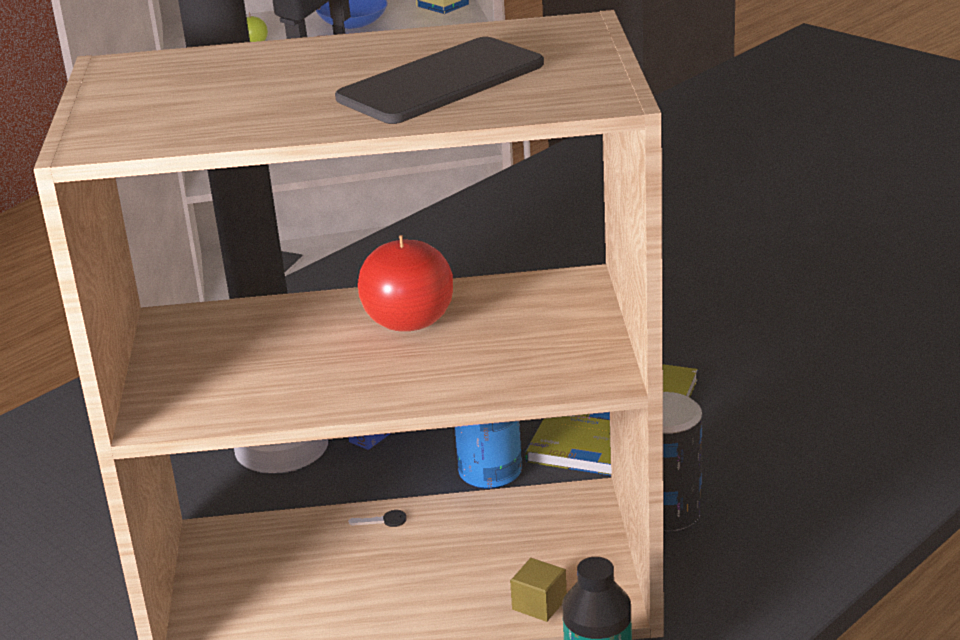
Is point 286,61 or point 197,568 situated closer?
point 286,61

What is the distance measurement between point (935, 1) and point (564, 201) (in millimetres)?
3572

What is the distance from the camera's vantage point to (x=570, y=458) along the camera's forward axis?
161.4 cm

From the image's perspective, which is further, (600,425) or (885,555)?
(600,425)

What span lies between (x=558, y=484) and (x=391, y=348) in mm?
305

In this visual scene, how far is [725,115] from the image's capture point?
93.27 inches

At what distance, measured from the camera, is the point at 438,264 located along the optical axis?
1.350 metres

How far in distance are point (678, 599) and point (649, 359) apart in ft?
0.962

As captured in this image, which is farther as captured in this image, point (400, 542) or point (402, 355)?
point (400, 542)

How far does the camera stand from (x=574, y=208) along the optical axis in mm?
2133

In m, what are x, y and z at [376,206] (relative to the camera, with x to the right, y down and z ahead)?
(-0.227, -0.249, 3.485)

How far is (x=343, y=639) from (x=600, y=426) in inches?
15.53

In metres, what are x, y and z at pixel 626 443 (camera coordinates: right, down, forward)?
(0.132, 0.112, 1.437)

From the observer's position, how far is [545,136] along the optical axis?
1.150 meters

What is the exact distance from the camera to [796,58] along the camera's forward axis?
2.547m

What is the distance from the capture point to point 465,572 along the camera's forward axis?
4.828 feet

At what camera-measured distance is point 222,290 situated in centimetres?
330.3
